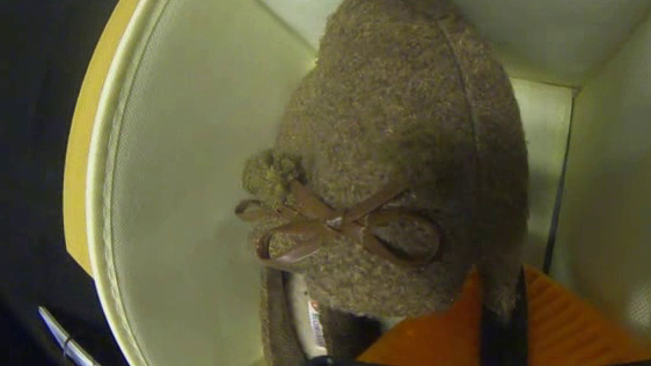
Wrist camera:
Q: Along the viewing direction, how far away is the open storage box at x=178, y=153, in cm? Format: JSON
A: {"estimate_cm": 16.3}
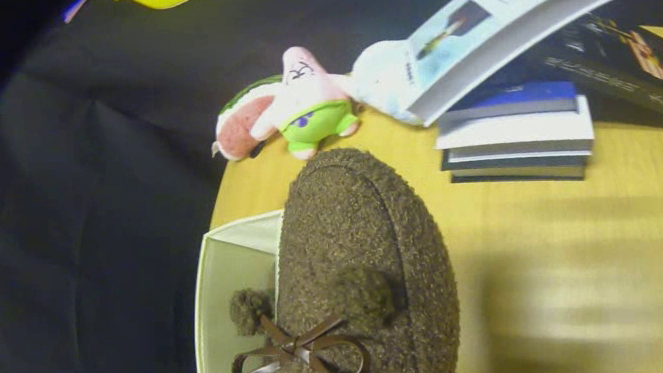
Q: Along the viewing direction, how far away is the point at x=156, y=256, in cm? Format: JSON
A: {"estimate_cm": 101.5}
